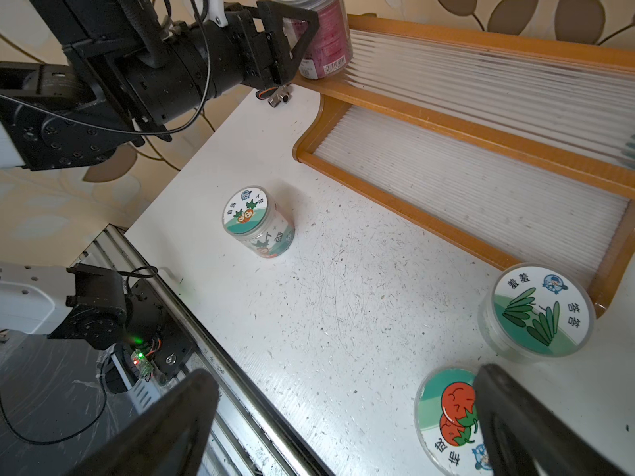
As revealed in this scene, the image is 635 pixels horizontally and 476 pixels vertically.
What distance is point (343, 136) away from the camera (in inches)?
20.84

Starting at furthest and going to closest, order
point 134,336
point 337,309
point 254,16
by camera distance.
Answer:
point 134,336, point 337,309, point 254,16

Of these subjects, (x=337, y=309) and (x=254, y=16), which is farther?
(x=337, y=309)

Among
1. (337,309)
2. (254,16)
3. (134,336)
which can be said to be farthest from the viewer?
(134,336)

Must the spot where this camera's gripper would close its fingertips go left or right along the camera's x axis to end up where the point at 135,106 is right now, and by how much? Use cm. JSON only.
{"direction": "left", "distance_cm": 16.9}

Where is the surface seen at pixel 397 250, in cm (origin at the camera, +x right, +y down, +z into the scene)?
(12.4, 1.7, 39.5)

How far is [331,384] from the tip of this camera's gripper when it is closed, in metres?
0.290

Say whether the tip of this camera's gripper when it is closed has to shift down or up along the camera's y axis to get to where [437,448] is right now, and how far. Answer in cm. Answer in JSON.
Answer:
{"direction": "down", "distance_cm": 11.8}

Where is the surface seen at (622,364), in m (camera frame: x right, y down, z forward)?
(0.320, 0.125, 0.254)

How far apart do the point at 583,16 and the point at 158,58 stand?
23.57 inches

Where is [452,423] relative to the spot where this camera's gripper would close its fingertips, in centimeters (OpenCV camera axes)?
(10.8, 10.1, 12.8)

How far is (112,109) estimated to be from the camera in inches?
9.29

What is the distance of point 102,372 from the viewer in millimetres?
491

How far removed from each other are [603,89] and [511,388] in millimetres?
322

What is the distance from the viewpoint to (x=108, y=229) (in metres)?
0.658

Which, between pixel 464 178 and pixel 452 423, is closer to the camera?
pixel 452 423

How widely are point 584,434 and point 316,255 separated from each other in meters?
0.366

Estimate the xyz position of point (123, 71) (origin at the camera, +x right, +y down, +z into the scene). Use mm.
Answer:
(-160, -129, 234)

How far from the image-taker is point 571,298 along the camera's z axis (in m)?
0.225

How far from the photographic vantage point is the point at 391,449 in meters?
0.302

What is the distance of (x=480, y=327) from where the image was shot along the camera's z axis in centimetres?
31.4

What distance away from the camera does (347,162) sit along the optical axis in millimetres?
498

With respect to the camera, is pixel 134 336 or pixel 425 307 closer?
pixel 425 307

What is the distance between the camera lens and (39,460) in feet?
1.541

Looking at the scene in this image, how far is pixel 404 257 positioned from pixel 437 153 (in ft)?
0.608

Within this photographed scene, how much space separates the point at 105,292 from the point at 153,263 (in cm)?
18.0

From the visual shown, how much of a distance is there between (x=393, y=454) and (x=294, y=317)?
20.1cm
